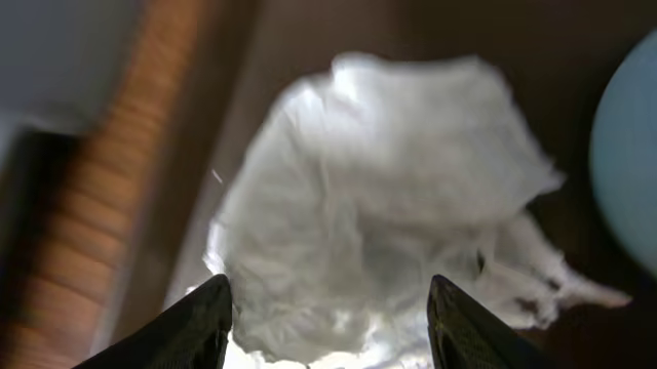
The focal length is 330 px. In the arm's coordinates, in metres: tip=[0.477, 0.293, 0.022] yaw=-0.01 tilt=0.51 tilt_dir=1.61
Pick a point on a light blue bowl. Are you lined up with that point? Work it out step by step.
Light blue bowl: pixel (619, 149)
Going straight down, the gripper lands at: (326, 288)
Error right in the picture ≈ 0.088 m
Error up in the picture ≈ 0.046 m
Picture right, in the arm's axes = (cos(yaw), sin(yaw)) = (cos(-0.01), sin(-0.01)) = (1.000, -0.010)
Picture up, in the arm's axes = (-sin(yaw), cos(yaw)) = (0.010, 1.000)
Move = error right * picture right + error up * picture up = 0.088 * (1.000, -0.010) + 0.046 * (0.010, 1.000) = (0.088, 0.045) m
New position = tip + move = (0.477, 0.293) + (0.088, 0.045) = (0.565, 0.338) m
Length of the move = sqrt(0.088^2 + 0.045^2) = 0.099 m
Lined up (within 0.02 m)? 0.099 >= 0.02, so no
